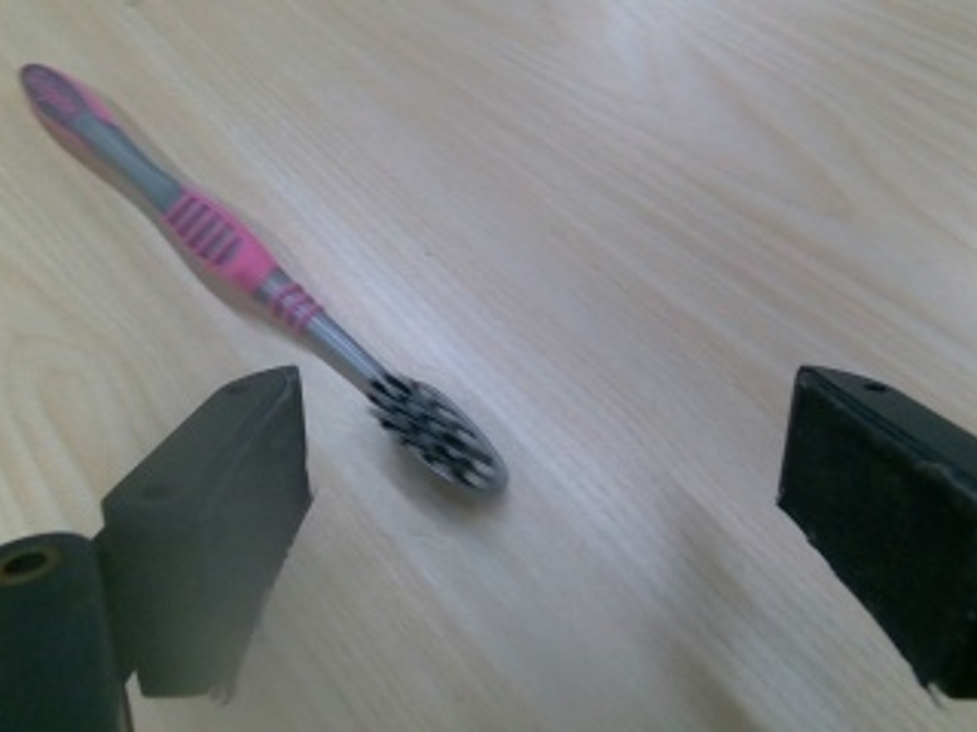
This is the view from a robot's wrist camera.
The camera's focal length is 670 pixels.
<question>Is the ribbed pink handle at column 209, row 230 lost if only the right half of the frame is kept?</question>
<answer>yes</answer>
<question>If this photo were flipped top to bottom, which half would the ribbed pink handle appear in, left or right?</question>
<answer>left</answer>
